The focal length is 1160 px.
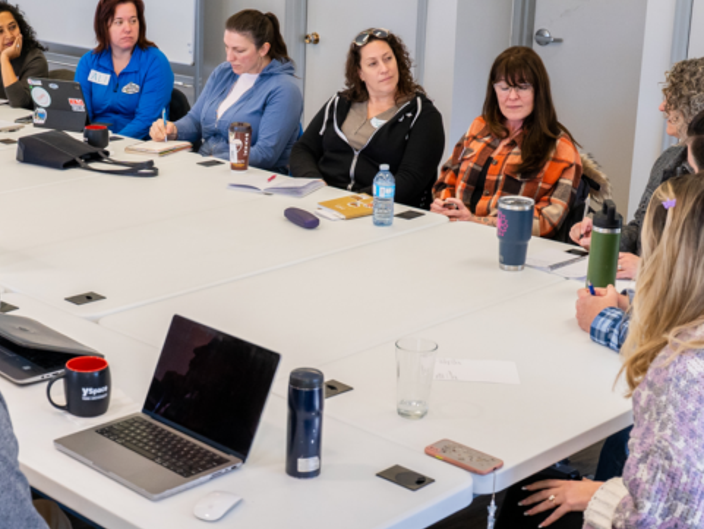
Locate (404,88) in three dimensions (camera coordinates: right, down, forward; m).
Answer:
(0.18, -0.63, 4.26)

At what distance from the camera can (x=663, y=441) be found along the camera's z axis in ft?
5.87

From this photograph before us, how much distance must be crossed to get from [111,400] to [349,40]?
4.23 meters

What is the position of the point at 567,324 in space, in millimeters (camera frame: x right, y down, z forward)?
(471, 134, 2648)

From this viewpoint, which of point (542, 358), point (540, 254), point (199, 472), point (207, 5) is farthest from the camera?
point (207, 5)

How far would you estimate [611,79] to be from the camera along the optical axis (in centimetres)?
580

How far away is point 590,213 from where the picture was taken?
3.72 m

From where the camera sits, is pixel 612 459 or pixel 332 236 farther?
pixel 332 236

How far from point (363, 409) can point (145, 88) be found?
10.7 ft

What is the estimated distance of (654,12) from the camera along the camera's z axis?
15.8ft

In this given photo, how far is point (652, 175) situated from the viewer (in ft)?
11.8

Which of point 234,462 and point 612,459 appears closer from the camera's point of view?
point 234,462

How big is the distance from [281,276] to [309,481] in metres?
1.12

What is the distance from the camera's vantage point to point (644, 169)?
4.93 m

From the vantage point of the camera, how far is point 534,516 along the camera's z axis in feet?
7.43

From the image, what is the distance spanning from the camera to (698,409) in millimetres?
1775

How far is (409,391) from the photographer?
2.12m

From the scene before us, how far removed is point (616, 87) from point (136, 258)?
342 centimetres

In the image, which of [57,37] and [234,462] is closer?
[234,462]

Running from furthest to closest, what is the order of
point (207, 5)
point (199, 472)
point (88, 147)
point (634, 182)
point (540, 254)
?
point (207, 5)
point (634, 182)
point (88, 147)
point (540, 254)
point (199, 472)

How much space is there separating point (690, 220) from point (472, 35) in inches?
157

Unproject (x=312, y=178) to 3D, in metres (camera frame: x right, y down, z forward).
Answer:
(-0.14, -0.31, 4.21)

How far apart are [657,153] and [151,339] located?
2.99 meters
